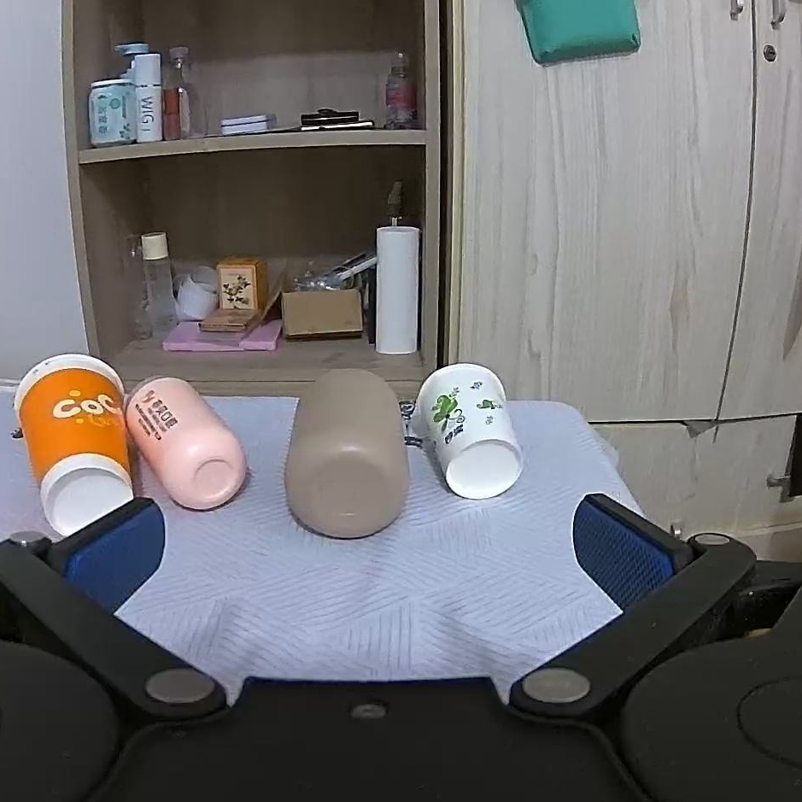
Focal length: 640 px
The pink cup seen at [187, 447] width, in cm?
5.9 cm
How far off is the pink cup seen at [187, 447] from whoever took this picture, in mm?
394 mm
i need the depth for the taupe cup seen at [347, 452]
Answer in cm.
36.1 cm
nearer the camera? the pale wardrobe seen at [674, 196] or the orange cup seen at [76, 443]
the orange cup
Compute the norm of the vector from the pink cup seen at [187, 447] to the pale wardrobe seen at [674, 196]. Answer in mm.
636 mm
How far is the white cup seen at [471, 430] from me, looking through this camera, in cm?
41.4 cm
